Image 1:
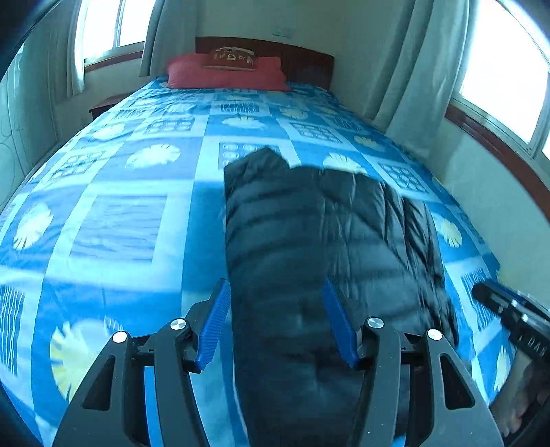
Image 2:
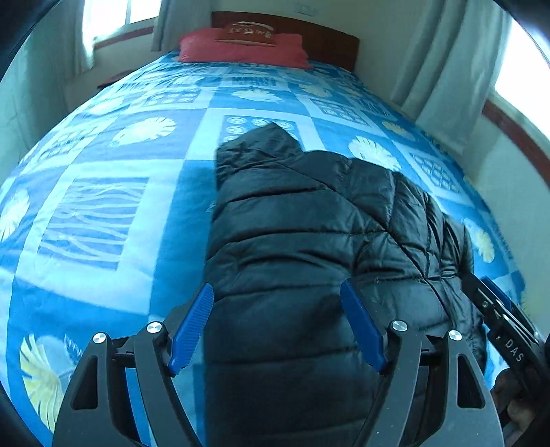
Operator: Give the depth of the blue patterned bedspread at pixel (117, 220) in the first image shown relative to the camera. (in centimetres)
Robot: 27.1 cm
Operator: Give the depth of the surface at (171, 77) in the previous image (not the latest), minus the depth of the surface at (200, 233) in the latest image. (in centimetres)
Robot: 76.1 cm
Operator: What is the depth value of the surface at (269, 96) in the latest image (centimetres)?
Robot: 51.4 cm
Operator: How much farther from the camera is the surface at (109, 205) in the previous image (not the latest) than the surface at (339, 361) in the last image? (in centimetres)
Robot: 19.2 cm
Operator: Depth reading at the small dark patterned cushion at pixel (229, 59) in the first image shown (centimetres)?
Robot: 100.5 cm
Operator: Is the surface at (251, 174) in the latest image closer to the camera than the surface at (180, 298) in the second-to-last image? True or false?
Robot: True
